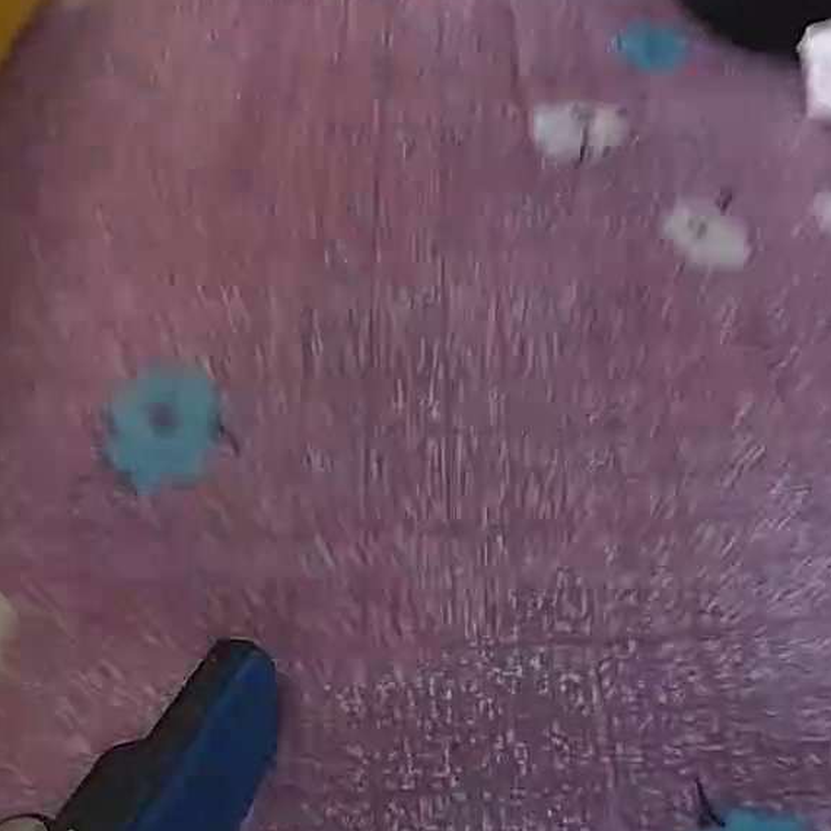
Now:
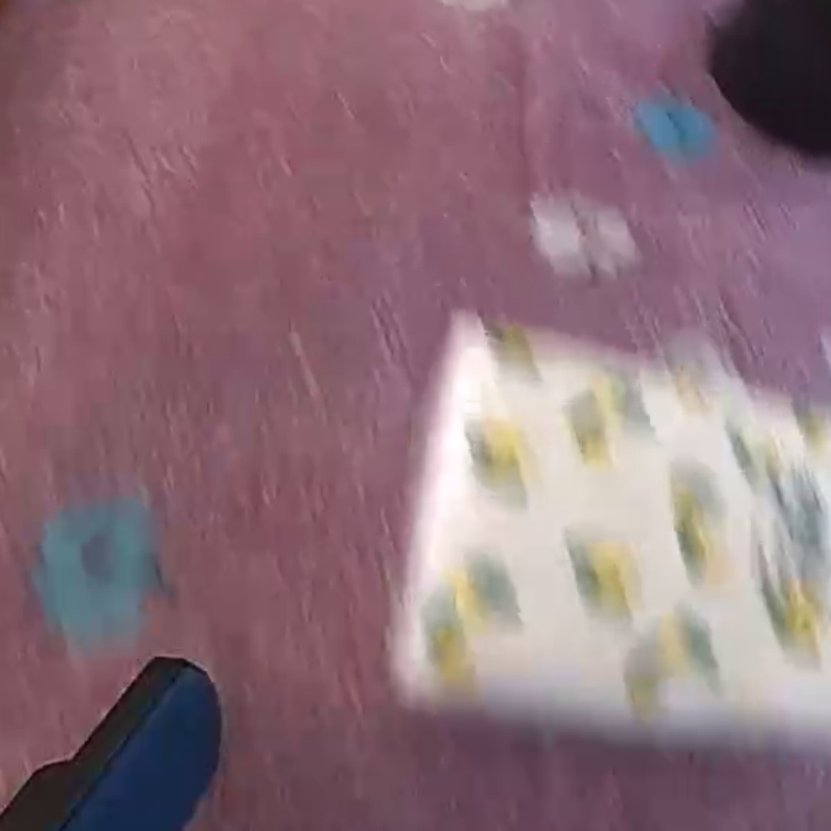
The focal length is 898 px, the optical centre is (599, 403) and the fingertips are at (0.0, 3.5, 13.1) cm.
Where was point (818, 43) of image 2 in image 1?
out of view
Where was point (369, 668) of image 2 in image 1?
[423, 488]
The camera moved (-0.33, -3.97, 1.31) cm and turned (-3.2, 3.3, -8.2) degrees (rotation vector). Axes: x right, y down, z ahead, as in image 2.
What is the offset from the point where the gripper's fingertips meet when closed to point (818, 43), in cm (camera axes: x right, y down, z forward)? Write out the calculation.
In image 1: out of view, so can't triangulate
Depth: about 19.9 cm
Right of the camera: about 5.3 cm
Down from the camera: about -8.7 cm
From the fingertips = (right, down, depth) - fingertips = (5.3, -8.7, 19.9) - (0.0, 3.5, 13.1) = (5.3, -12.2, 6.8) cm
Would the fingertips close on that exact spot? no
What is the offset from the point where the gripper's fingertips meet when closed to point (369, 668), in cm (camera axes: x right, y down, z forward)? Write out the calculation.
In image 1: (423, 488)
Lens distortion: significant, but it mostly cancels in the depth
Corrected for the turn = (423, 488) rotated by (3.2, -3.3, 8.2) degrees = (362, 409)
Shift in y = 409 - 668 = -259 px
Pixels from centre = 409 - 403 = 6 px
Depth = (focal length * move down - pixels from centre * move ahead) / shift = (898 * (-3.97) - 6 * 1.31) / (-259) = (-3565.06 - 7.86) / (-259) = -3572.92 / (-259) = 13.8 cm
Right of the camera: about -3.7 cm
Down from the camera: about 4.3 cm
From the fingertips = (right, down, depth) - fingertips = (-3.7, 4.3, 13.8) - (0.0, 3.5, 13.1) = (-3.7, 0.8, 0.7) cm
Would the fingertips close on that exact spot? maybe
